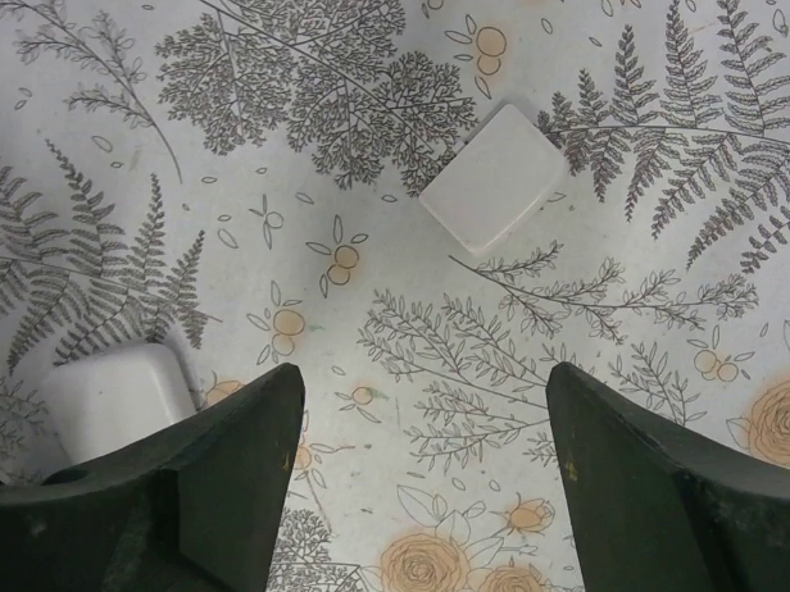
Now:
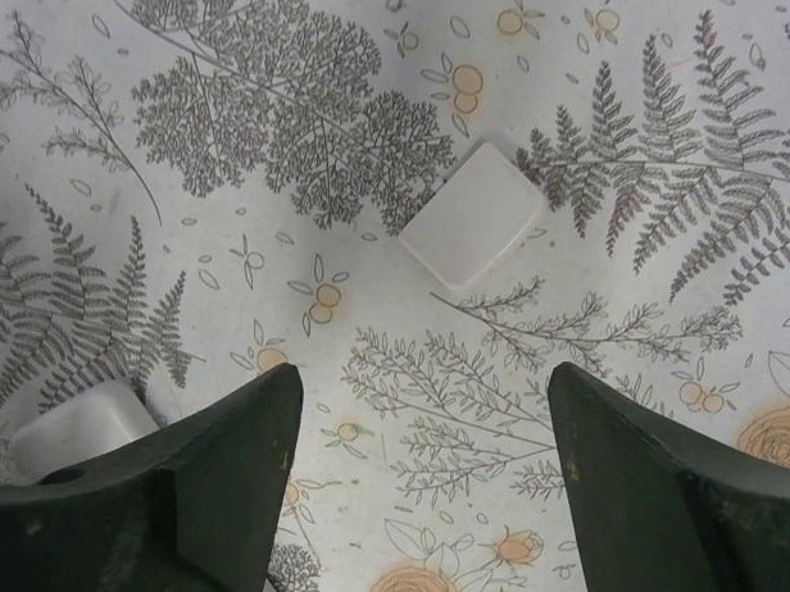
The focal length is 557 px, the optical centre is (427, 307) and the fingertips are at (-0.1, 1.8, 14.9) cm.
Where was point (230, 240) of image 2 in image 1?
[249, 199]
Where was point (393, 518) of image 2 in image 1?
[405, 484]
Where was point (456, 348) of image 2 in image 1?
[473, 312]
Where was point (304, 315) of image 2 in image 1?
[322, 277]
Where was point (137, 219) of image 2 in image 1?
[158, 177]
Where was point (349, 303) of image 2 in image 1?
[367, 264]
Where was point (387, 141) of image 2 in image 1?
[410, 102]
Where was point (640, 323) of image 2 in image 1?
[657, 290]
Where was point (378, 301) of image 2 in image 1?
[397, 263]
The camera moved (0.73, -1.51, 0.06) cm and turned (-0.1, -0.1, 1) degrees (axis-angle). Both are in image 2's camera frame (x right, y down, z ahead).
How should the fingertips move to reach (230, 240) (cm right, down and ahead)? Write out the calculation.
Same point in image 1: (249, 199)
Lens distortion: small
Corrected for the turn = (249, 199) rotated by (0.1, 0.1, -1) degrees = (248, 201)
Disparity in y = 201 − 240 = -39 px
Pixels from centre = 201 − 307 = -106 px
Depth = (focal length × move down − pixels from centre × move ahead) ÷ disparity = (557 × (-1.51) − (-106) × 0.06) ÷ (-39) = (-841.07 − (-6.36)) ÷ (-39) = -834.71 ÷ (-39) = 21.4 cm
Right of the camera = (x − centre x) × depth ÷ focal length = (230 − 427) × 21.4 ÷ 557 = -7.6 cm
Down from the camera = (y − centre y) × depth ÷ focal length = (240 − 307) × 21.4 ÷ 557 = -2.6 cm
From the fingertips = (right, down, depth) − fingertips = (-7.6, -2.6, 21.4) − (-0.1, 1.8, 14.9) = (-7.5, -4.4, 6.5) cm
Between the fingers? no
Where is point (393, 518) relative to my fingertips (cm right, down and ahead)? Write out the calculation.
Same point in image 1: (405, 484)
Lens distortion: small
Corrected for the turn = (405, 484) rotated by (0.1, 0.1, -1) degrees = (409, 483)
Disparity in y = 483 − 518 = -35 px
Pixels from centre = 483 − 307 = 176 px
Depth = (focal length × move down − pixels from centre × move ahead) ÷ disparity = (557 × (-1.51) − 176 × 0.06) ÷ (-35) = (-841.07 − 10.56) ÷ (-35) = -851.63 ÷ (-35) = 24.3 cm
Right of the camera = (x − centre x) × depth ÷ focal length = (393 − 427) × 24.3 ÷ 557 = -1.5 cm
Down from the camera = (y − centre y) × depth ÷ focal length = (518 − 307) × 24.3 ÷ 557 = 9.2 cm
From the fingertips = (right, down, depth) − fingertips = (-1.5, 9.2, 24.3) − (-0.1, 1.8, 14.9) = (-1.4, 7.4, 9.4) cm
Between the fingers? no
